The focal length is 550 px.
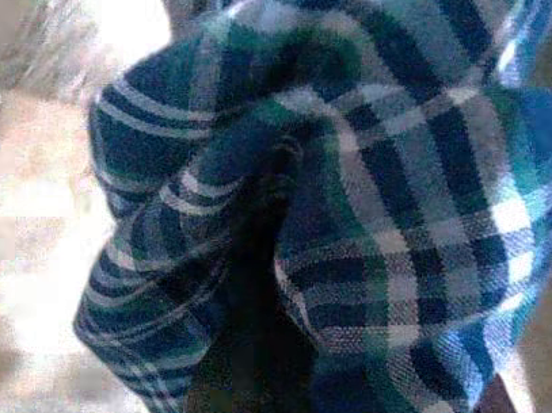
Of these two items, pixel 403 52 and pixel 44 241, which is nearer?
pixel 403 52

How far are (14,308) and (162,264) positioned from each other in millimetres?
953

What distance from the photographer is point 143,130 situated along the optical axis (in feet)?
0.223

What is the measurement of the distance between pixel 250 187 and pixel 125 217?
2.1cm

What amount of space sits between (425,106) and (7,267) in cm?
104.0

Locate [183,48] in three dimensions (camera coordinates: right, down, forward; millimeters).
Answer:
(-10, -18, 62)

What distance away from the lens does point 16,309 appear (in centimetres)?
91.4

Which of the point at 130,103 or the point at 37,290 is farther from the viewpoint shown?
the point at 37,290

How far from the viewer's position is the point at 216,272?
0.263 ft

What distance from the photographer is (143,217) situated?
0.074m

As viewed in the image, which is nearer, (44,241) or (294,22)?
(294,22)

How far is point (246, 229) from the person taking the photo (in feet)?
0.249

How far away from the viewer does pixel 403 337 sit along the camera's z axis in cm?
5.7

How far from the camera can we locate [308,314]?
0.201 ft

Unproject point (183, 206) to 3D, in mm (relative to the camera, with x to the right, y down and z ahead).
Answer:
(-11, 0, 68)

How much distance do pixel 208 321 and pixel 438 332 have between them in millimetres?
41

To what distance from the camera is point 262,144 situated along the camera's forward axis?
0.062m

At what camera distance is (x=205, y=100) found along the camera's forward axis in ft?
0.209

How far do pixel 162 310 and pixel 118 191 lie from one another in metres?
0.023

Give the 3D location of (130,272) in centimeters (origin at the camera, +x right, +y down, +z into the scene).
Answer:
(-2.2, 1.0, 8.2)

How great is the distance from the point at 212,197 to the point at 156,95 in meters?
0.014
